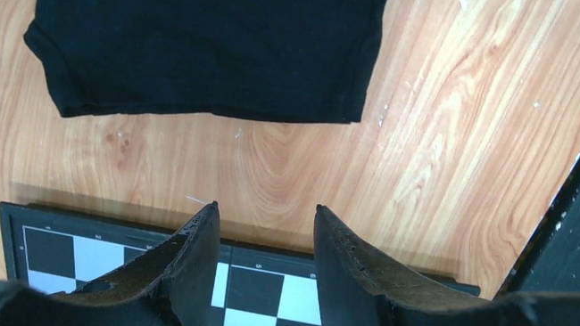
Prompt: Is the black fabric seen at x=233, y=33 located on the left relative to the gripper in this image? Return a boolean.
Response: true

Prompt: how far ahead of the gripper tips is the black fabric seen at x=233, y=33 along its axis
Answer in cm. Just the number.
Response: 11.0

